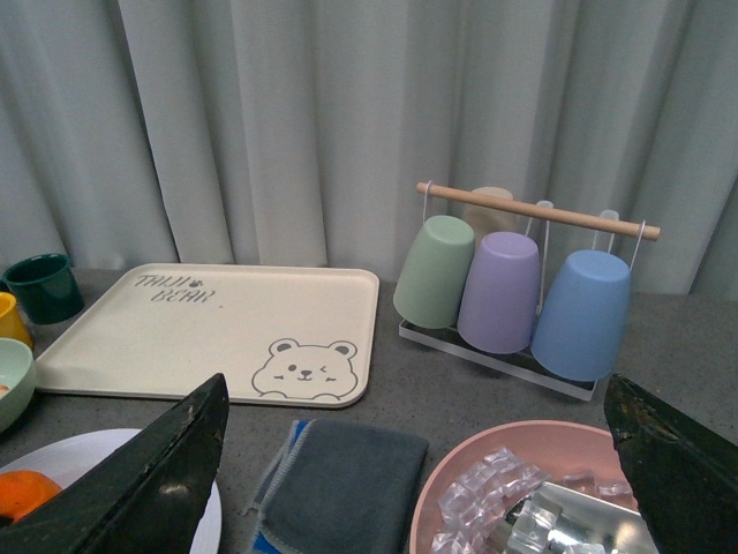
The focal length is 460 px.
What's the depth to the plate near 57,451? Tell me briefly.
Approximately 412 mm.
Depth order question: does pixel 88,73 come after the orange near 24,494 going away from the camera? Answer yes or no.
Yes
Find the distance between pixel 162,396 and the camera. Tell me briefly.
The depth is 480 mm.
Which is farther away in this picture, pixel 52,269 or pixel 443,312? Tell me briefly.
Pixel 52,269, it's more distant.
